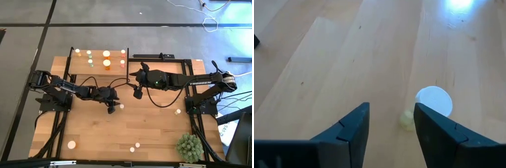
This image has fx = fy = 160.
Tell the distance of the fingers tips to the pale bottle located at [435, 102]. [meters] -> 0.036
